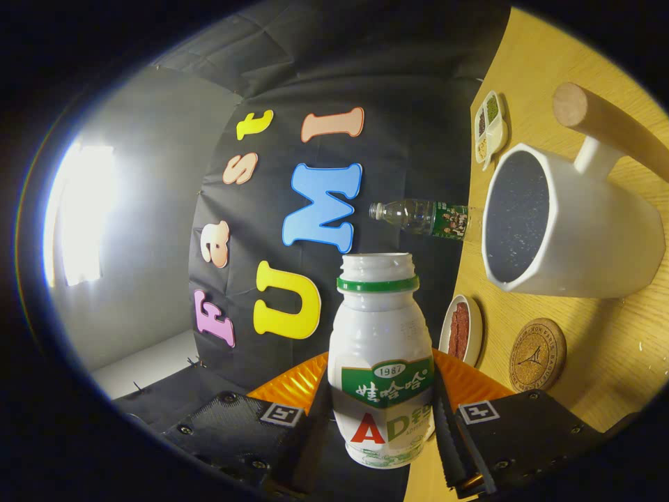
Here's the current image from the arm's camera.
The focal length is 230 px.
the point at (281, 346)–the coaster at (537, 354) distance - 90.9 centimeters
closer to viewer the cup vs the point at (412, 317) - the cup
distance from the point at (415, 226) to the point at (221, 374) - 132.7 centimeters
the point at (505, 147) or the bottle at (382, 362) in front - the bottle at (382, 362)
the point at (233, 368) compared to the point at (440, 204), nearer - the point at (440, 204)
